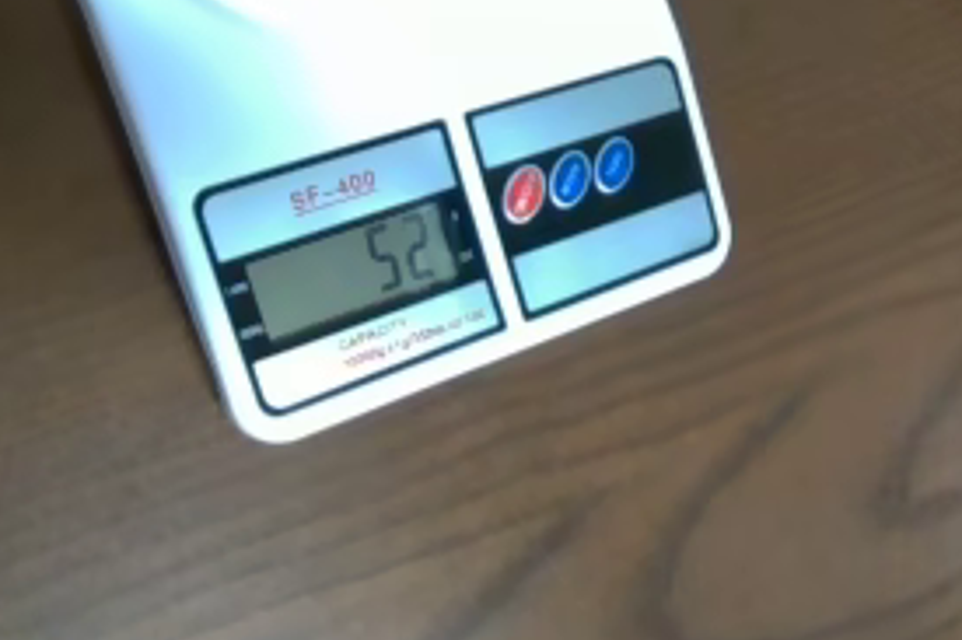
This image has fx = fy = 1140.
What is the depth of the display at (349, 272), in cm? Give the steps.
True size ≈ 4.9 cm
Endpoints: (262, 302), (444, 241)
Size in pixels = sqrt((444 - 262)^2 + (302 - 241)^2) = 192 px
Distance from the camera = focal length * true size / size in pixels = 1140 * 4.9 / 192 = 29.1 cm
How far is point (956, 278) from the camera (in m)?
0.377
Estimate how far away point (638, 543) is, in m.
0.319
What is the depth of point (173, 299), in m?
0.277
